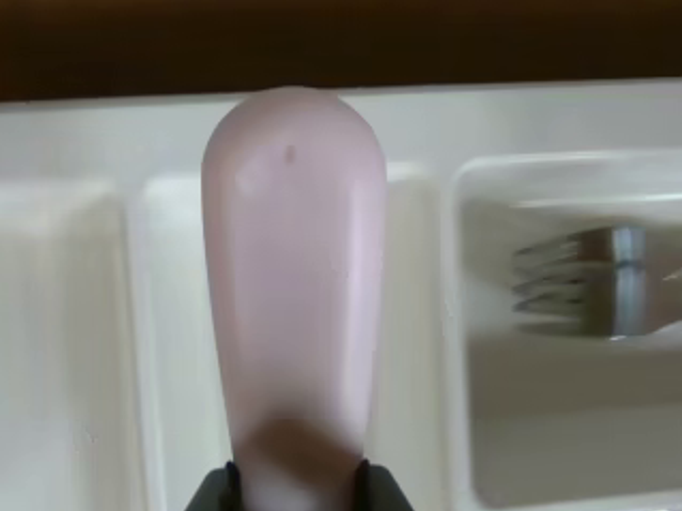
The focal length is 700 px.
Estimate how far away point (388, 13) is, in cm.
23.1
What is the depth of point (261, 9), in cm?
22.8
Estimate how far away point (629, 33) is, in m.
0.237
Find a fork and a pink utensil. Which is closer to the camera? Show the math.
Fork: at (599, 285), depth: about 22.8 cm
Pink utensil: at (291, 157), depth: about 7.7 cm
Depths: 7.7 < 22.8
Answer: pink utensil
